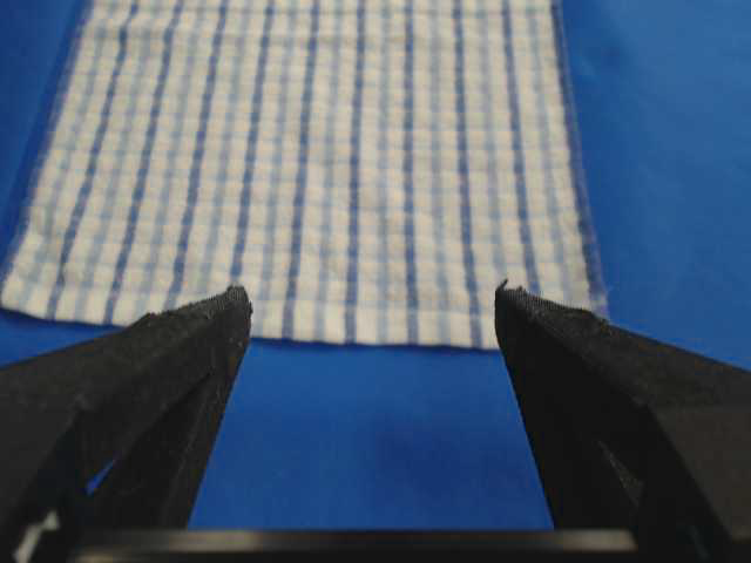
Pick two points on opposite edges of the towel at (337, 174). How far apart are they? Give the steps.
True size ≈ 25.9 cm
Edge pixels: (32, 174), (581, 174)
Size in the image = 581 - 32 = 549 px
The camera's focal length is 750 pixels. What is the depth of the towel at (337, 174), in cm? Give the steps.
Distance = focal length * true size / size in the image = 750 * 25.9 / 549 = 35.4 cm
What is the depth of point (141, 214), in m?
0.34
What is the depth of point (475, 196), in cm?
34.5
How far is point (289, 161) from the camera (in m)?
0.36
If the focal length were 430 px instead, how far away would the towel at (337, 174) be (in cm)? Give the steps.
Distance = focal length * true size / size in the image = 430 * 25.9 / 549 = 20.3 cm
